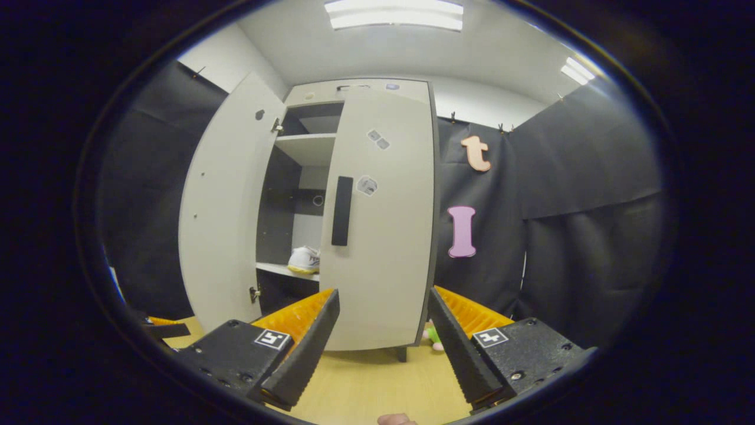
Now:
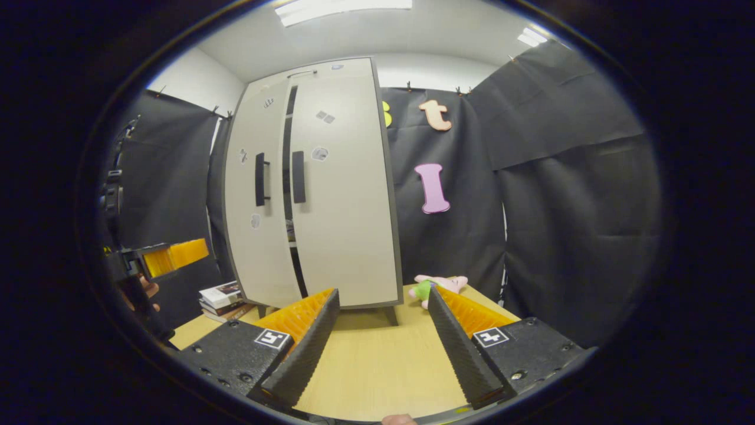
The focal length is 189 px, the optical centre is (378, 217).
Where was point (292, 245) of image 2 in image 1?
[315, 279]
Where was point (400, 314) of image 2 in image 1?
[410, 352]
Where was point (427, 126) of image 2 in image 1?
[466, 164]
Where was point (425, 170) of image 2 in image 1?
[458, 213]
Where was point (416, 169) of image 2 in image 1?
[450, 210]
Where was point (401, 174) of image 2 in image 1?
[436, 213]
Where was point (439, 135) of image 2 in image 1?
[476, 176]
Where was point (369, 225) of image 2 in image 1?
[404, 273]
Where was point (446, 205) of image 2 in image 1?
[472, 251]
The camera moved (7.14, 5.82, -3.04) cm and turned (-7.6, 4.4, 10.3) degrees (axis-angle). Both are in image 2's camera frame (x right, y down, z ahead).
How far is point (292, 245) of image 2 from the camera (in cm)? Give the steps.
Match in image 1: (315, 279)
Lens distortion: too large to triangulate
Estimated depth ≈ 45.5 cm
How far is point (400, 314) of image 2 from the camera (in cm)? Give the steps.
Match in image 1: (410, 352)
Lens distortion: too large to triangulate
Estimated depth ≈ 57.2 cm
